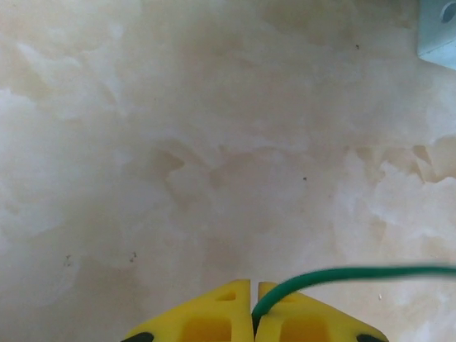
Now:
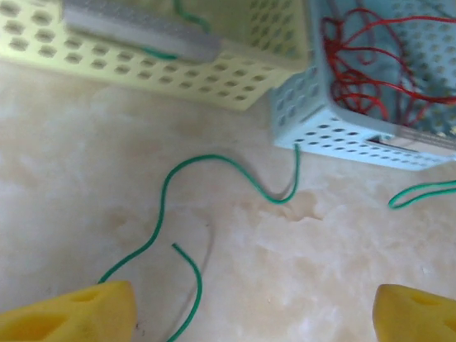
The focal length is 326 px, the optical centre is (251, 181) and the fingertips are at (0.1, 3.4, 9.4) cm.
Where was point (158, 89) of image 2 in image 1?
out of view
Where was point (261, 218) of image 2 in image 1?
[384, 174]
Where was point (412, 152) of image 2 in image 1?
out of view
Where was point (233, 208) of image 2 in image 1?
[345, 155]
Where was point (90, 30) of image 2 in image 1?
out of view
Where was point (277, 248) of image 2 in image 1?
[401, 221]
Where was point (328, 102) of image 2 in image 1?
out of view
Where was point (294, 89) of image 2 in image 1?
out of view
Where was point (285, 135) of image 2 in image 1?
[447, 40]
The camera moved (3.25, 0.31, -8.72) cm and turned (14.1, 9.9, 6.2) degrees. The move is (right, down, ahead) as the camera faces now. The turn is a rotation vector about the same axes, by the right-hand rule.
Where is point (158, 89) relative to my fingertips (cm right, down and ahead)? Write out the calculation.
Same point in image 1: out of view, so can't triangulate
Estimated depth: about 24.3 cm
Right of the camera = (x - centre x) * depth / focal length = (158 - 251) * 24.3 / 326 = -6.9 cm
Down from the camera = (y - centre y) * depth / focal length = (89 - 181) * 24.3 / 326 = -6.9 cm
Offset = (right, down, depth) - fingertips = (-6.9, -6.9, 24.3) - (0.1, 3.4, 9.4) = (-7.0, -10.3, 14.9) cm
Would the fingertips close on that exact spot? no
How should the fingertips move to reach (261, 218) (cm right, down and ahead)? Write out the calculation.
Same point in image 1: (384, 174)
Lens distortion: small
Without the rotation = (384, 174) rotated by (-14.1, -9.9, -6.2) degrees = (327, 243)
Parallax in x = 327 - 261 = 66 px
Pixels from centre = 327 - 251 = 76 px
Depth = (focal length * move right - pixels from centre * move ahead) / parallax = (326 * 3.25 - 76 * (-8.72)) / 66 = (1059.5 - (-662.72)) / 66 = 1722.22 / 66 = 26.1 cm
Right of the camera = (x - centre x) * depth / focal length = (261 - 251) * 26.1 / 326 = 0.8 cm
Down from the camera = (y - centre y) * depth / focal length = (218 - 181) * 26.1 / 326 = 3.0 cm
Offset = (right, down, depth) - fingertips = (0.8, 3.0, 26.1) - (0.1, 3.4, 9.4) = (0.7, -0.4, 16.7) cm
Would the fingertips close on that exact spot? no
